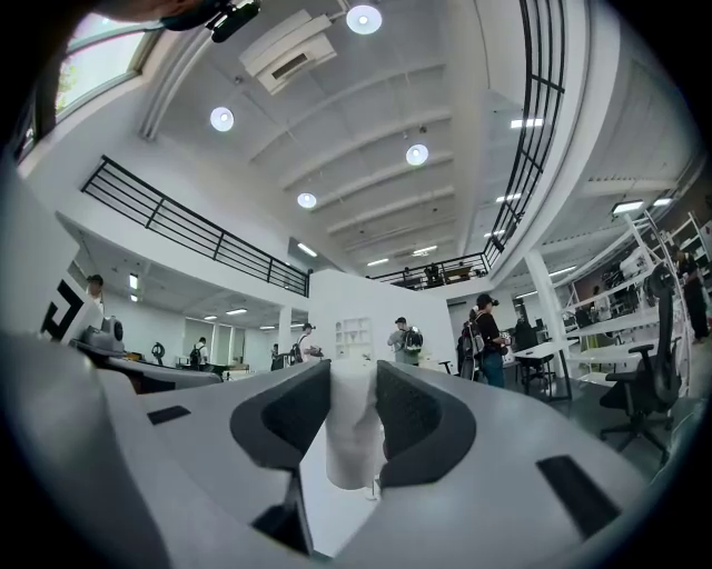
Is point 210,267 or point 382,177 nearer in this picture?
point 210,267

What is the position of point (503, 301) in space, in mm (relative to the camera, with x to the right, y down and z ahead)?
(5287, 736, 4935)

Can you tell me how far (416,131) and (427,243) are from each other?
19.125 feet

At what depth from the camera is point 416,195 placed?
6.095 meters

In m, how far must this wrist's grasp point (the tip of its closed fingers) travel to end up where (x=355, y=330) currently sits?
4.696

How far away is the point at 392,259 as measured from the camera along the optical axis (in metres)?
9.688

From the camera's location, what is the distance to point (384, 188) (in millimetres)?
5853

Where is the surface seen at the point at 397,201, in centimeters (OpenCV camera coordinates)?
(167.1, -327.7, 642.9)

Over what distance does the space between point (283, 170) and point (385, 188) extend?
370.9 cm

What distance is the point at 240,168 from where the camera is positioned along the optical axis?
12.886 ft

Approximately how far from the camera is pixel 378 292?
15.589ft

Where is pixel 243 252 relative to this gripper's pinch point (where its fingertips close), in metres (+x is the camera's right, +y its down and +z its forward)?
(-3.115, -0.839, 3.969)

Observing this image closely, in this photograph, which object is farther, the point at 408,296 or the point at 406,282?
the point at 406,282

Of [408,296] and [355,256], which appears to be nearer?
[408,296]

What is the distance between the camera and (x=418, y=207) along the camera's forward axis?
654.9 centimetres

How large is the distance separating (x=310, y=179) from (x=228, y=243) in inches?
139.24

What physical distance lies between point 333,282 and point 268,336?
19.175ft

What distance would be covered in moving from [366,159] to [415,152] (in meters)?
2.006

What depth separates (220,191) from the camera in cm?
345.6

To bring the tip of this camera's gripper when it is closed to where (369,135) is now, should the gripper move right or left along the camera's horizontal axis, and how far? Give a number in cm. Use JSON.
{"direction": "right", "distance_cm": 37.9}

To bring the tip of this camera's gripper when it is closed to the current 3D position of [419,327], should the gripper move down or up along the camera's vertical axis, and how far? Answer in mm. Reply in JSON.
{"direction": "down", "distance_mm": 1105}

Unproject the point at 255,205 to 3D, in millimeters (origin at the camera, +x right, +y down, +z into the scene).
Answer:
(-3114, -2346, 4447)

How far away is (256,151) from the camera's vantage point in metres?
3.916

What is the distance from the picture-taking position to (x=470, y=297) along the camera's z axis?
5127 mm

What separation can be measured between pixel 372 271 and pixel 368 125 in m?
7.780

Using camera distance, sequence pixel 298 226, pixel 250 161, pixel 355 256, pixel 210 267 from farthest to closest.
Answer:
1. pixel 355 256
2. pixel 298 226
3. pixel 250 161
4. pixel 210 267

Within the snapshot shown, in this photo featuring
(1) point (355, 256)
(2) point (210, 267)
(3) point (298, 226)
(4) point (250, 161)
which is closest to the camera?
(2) point (210, 267)
